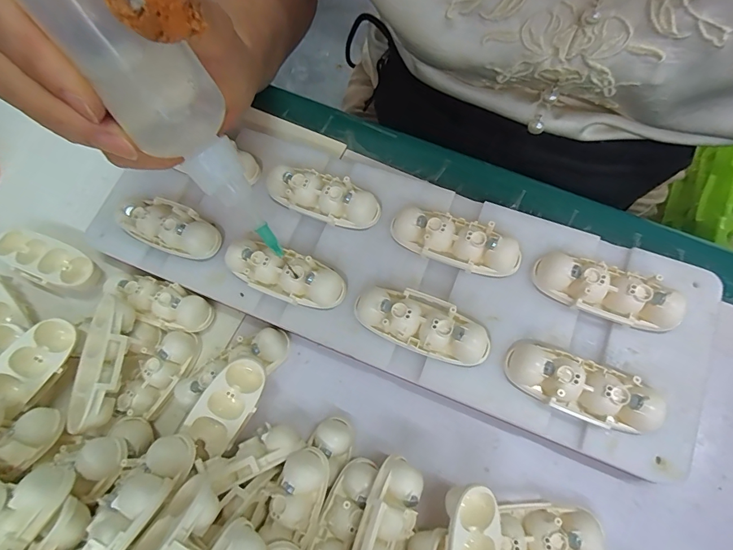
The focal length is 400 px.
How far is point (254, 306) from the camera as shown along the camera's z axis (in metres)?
0.208

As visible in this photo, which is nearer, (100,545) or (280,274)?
(100,545)

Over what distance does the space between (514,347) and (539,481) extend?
0.209 ft

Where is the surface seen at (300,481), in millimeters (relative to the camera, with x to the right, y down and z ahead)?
(-28, 87, 171)

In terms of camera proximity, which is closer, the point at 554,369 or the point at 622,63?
the point at 554,369

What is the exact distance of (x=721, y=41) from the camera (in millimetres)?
192

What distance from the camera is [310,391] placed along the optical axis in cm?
21.2

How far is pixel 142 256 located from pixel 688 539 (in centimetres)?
29.7

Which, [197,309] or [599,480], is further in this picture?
[197,309]

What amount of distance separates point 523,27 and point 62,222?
0.298 metres

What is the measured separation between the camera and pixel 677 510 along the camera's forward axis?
17.8 cm

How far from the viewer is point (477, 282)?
0.196 m

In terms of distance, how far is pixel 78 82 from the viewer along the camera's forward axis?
0.434 feet

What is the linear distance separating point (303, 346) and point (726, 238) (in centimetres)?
41.2

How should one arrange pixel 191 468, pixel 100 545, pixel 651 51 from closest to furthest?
pixel 100 545 → pixel 191 468 → pixel 651 51

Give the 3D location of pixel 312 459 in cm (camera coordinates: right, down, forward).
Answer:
(-2.4, 8.1, 17.8)

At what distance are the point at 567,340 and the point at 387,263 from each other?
0.303ft

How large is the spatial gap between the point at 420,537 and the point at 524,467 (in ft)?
0.197

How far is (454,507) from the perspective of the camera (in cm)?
15.5

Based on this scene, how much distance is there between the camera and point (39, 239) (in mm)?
237

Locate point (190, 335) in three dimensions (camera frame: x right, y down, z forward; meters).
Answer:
(-0.096, 0.033, 0.220)

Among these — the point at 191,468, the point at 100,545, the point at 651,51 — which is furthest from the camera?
the point at 651,51

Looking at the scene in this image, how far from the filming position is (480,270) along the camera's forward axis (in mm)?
195
